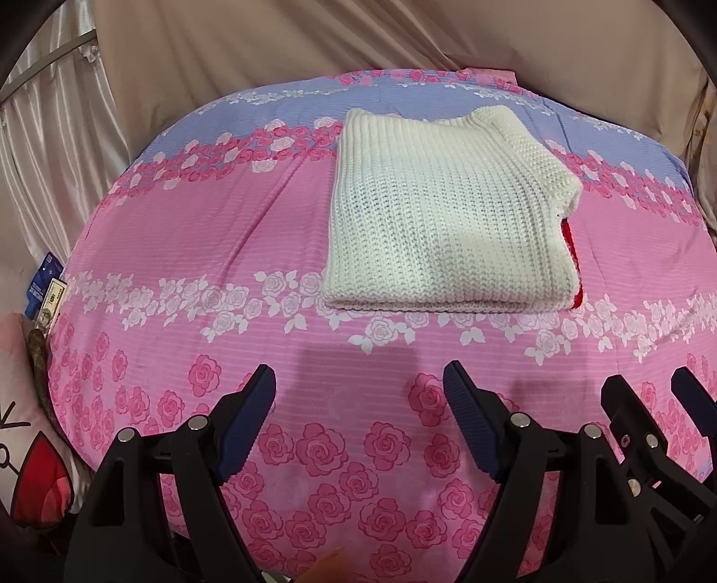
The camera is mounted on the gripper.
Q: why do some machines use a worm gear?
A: It gives a big speed reduction and high torque in a compact space.
Q: Let me know the depth of the pink rose-print bed cover at pixel (188, 233). Tell me briefly.
A: Depth: 30 centimeters.
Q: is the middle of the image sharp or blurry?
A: fairly sharp
Q: Distance between the white knit sweater at pixel (448, 215) and the pink rose-print bed cover at pixel (188, 233) please
Answer in a sentence.
A: I'd say 30 centimeters.
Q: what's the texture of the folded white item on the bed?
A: chunky ribbed knit
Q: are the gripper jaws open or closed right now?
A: The gripper is open, with a clear gap between its fingers.
